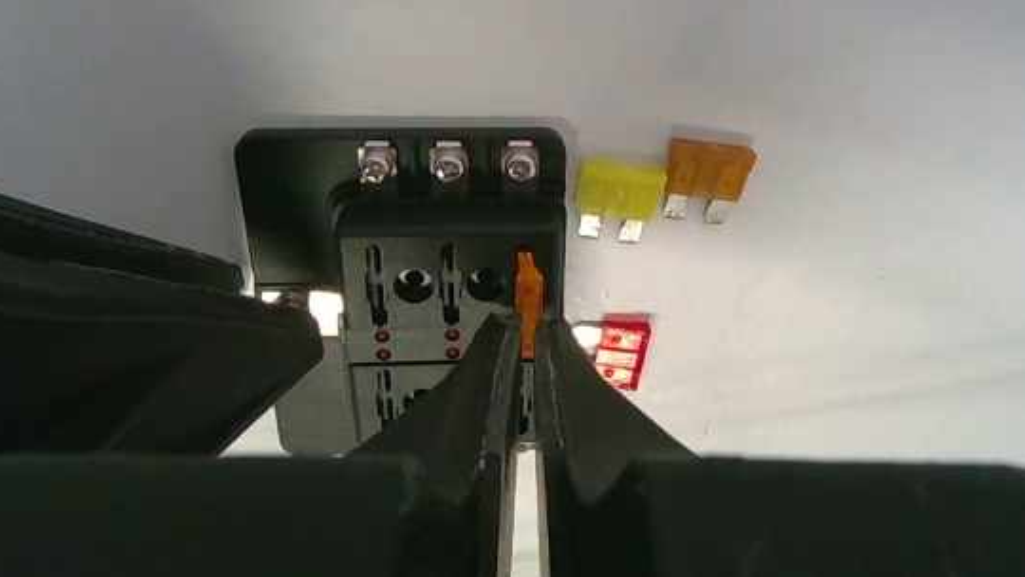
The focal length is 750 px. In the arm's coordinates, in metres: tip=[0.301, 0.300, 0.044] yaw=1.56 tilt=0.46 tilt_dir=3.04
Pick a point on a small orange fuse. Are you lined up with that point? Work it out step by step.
Small orange fuse: at (530, 291)
Where the gripper would land: (511, 300)
Error right in the image ≈ 0.004 m
Error up in the image ≈ 0.007 m
Image right, in the arm's axes = (cos(yaw), sin(yaw)) = (cos(1.56), sin(1.56)) = (0.011, 1.000)
Image up, in the arm's axes = (-sin(yaw), cos(yaw)) = (-1.000, 0.011)
Move = error right × image right + error up × image up = 0.004 × (0.011, 1.000) + 0.007 × (-1.000, 0.011) = (-0.007, 0.004) m
Goal = tip + move = (0.301, 0.300) + (-0.007, 0.004) = (0.294, 0.304) m
Length of the move = √((-0.007)² + 0.004²) = 0.008 m
Lined up (within 0.02 m)? 0.008 < 0.02, so yes
